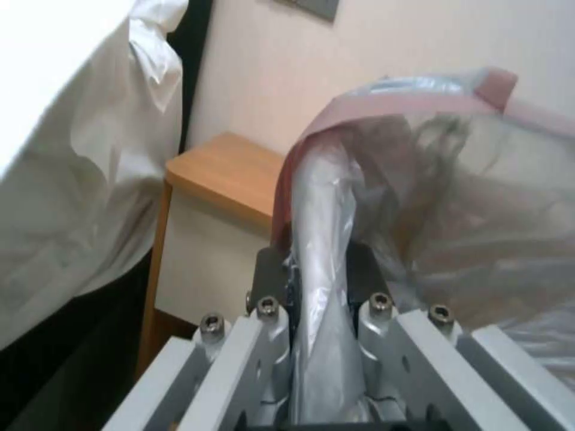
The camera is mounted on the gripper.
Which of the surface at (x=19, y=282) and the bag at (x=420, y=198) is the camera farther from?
surface at (x=19, y=282)
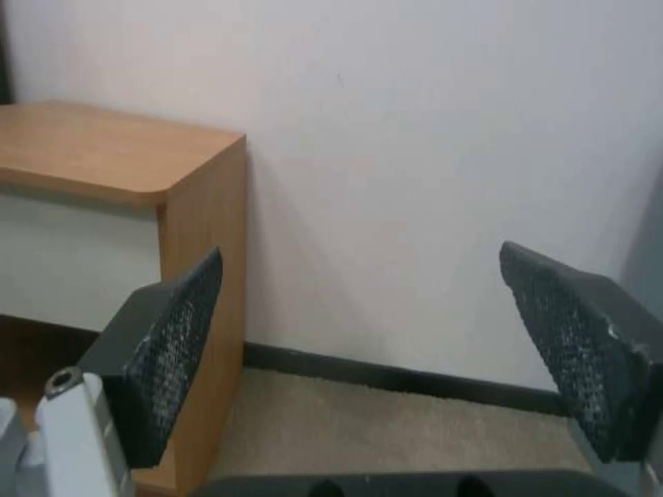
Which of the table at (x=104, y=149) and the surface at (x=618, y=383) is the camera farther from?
table at (x=104, y=149)
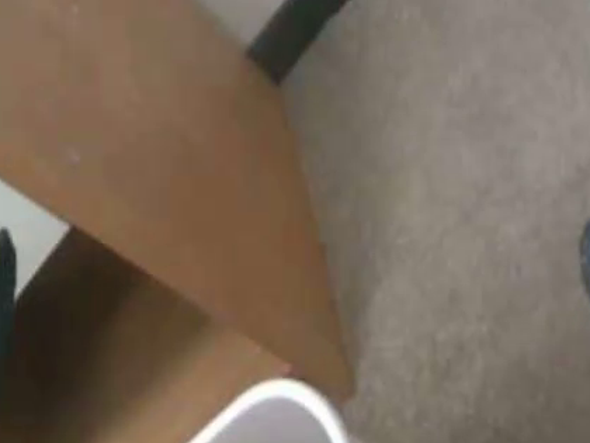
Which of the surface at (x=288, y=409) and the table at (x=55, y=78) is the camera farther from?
table at (x=55, y=78)
